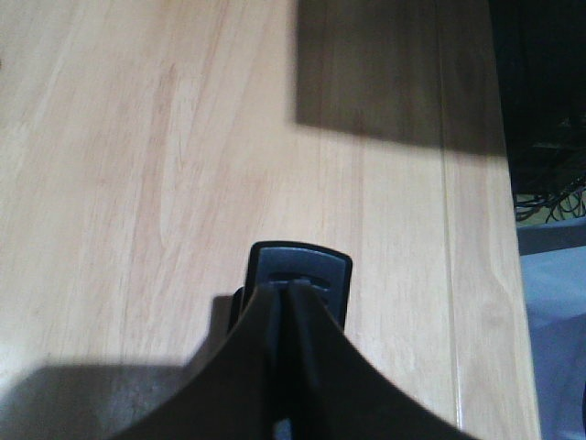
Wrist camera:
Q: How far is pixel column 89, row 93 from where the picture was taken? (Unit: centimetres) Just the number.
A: 25.0
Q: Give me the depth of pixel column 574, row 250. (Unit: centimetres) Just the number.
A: 50.8
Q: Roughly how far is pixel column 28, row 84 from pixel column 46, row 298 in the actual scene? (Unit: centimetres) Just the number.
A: 12.0
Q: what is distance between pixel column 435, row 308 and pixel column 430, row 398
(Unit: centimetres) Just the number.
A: 4.1
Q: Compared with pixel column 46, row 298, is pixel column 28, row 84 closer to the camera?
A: No.
